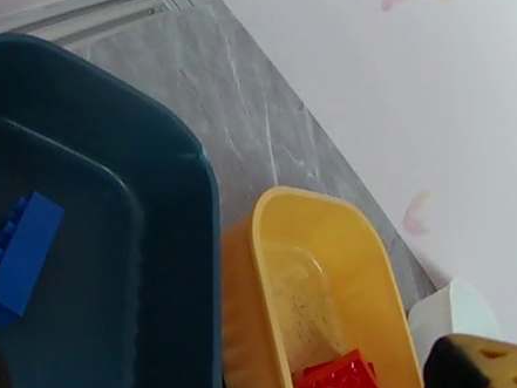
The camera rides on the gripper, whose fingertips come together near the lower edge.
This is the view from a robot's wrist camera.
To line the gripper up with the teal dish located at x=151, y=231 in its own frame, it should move 4 centimetres left and 11 centimetres down.
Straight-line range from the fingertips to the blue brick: 15 centimetres.
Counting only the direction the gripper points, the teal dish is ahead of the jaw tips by 18 centimetres.
